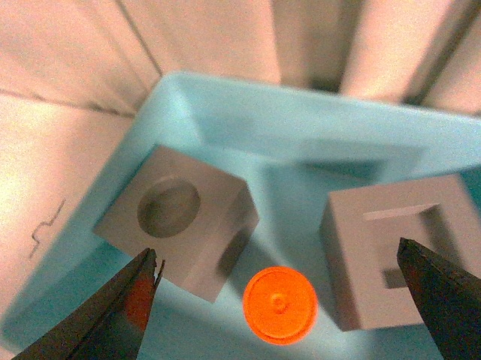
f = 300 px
For the orange cylinder, what's the left/right correction for the gripper, in cm? Reply in plain English. To line the gripper up with the orange cylinder, it needs to move 1.6 centimeters right.
For the round-recess cube, what's the left/right correction for the gripper, in cm? Reply in plain English. To line the gripper up with the round-recess cube, it needs to move 5.4 centimeters left.
In image space from the wrist cam, does the gripper go up or down toward the orange cylinder? Reply in plain English. Aiming the end effector at the orange cylinder requires, in the camera image, a move down.
